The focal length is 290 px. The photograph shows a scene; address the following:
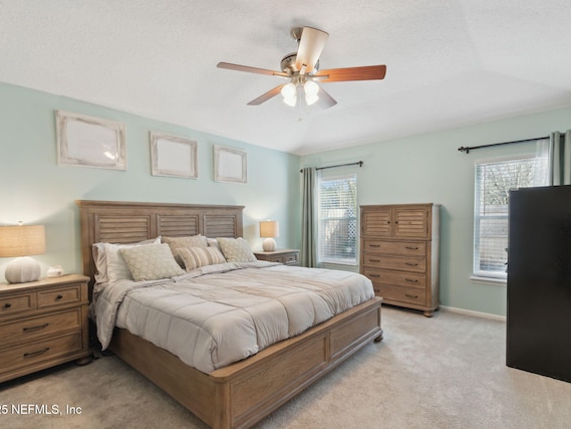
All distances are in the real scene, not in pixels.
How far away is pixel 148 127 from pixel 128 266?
1.86m

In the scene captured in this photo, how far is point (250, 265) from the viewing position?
3.70m

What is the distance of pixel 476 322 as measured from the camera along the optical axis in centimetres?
370

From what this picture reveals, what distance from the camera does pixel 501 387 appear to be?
228 centimetres

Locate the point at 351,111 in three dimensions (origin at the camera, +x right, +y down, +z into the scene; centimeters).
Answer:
(98, -153, 432)

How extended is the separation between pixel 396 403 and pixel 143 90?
387 centimetres

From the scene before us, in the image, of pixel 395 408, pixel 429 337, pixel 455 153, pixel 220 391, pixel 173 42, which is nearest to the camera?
pixel 220 391

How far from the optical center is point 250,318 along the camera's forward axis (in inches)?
75.9

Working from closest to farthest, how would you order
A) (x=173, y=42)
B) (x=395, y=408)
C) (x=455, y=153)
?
1. (x=395, y=408)
2. (x=173, y=42)
3. (x=455, y=153)

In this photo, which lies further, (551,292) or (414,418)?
(551,292)

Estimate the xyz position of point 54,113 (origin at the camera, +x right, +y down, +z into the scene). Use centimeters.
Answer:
(-239, -105, 310)

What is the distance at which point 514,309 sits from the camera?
8.31 feet

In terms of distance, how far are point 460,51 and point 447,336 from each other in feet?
9.83

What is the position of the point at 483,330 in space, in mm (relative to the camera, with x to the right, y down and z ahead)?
(2346, 1369, 3430)

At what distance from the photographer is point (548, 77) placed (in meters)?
2.93

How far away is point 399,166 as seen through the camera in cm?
463

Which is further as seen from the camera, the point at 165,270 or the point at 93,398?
the point at 165,270

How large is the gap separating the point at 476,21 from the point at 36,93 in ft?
13.5

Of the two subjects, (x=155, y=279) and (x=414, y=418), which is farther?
(x=155, y=279)

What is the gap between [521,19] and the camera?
219cm

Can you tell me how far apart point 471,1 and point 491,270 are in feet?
10.5

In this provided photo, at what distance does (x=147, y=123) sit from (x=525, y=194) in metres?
4.16

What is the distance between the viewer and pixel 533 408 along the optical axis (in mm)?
2014
